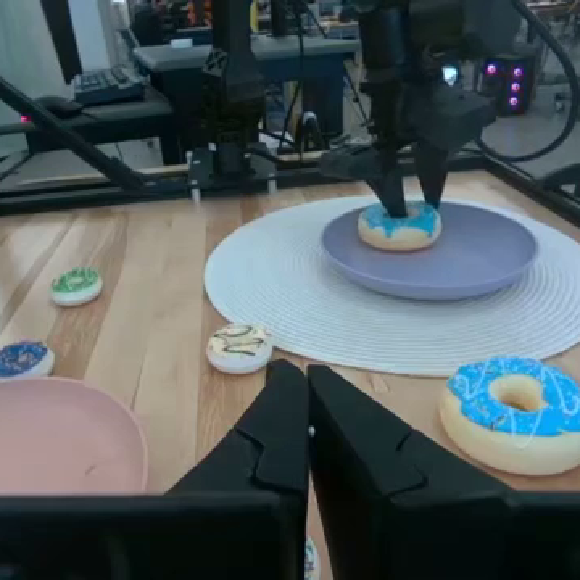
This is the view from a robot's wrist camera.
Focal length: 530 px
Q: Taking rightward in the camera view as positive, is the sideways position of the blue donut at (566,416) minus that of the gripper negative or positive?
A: positive
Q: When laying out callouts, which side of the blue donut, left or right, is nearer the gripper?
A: left
